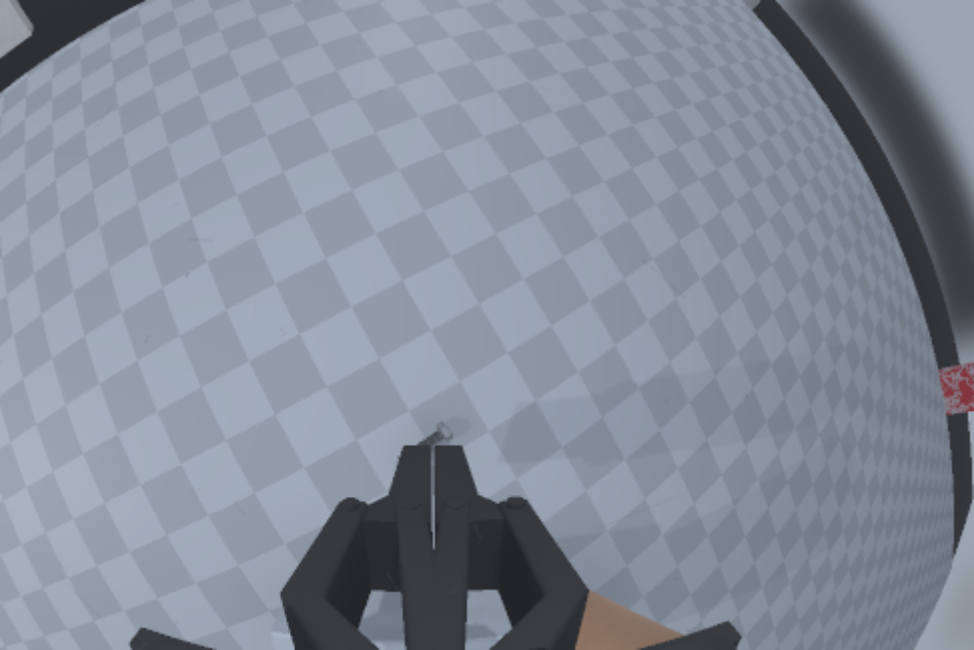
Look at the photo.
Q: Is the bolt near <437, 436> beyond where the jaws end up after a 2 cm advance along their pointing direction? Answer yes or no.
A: Yes.
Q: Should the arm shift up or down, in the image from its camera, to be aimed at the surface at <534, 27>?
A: Up.
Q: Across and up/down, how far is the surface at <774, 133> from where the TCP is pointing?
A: Right by 30.6 cm; up by 20.3 cm.
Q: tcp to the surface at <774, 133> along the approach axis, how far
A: 14.7 cm.
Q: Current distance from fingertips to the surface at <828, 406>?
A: 30.9 cm.
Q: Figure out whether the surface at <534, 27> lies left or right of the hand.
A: Right.
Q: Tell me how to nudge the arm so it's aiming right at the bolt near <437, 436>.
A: Right by 0.2 cm; up by 0.3 cm.
